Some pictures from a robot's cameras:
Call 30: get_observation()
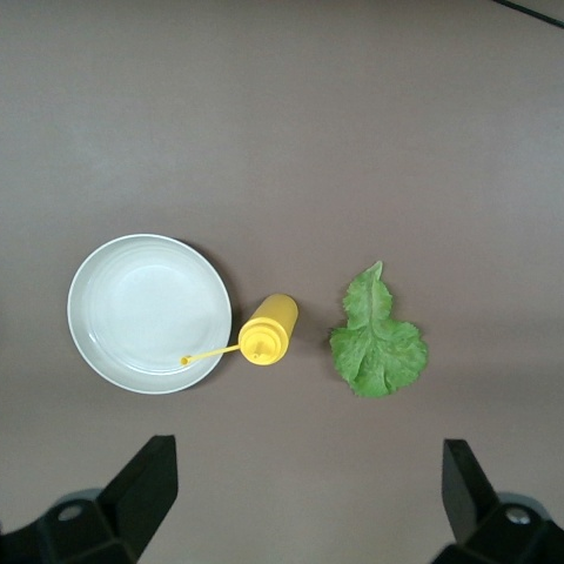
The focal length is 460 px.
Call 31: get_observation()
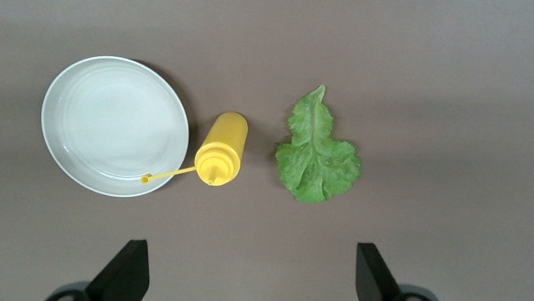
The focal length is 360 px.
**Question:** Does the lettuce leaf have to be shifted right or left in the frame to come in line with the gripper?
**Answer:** left

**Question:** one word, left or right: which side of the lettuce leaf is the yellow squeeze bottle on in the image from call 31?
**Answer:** left

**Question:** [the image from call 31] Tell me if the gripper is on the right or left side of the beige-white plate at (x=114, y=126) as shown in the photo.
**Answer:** right

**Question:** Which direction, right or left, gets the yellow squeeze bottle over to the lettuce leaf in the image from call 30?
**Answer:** right

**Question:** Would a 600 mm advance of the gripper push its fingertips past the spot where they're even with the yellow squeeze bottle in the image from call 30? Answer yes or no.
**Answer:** yes

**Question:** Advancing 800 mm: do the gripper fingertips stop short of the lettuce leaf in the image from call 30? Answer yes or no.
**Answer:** no

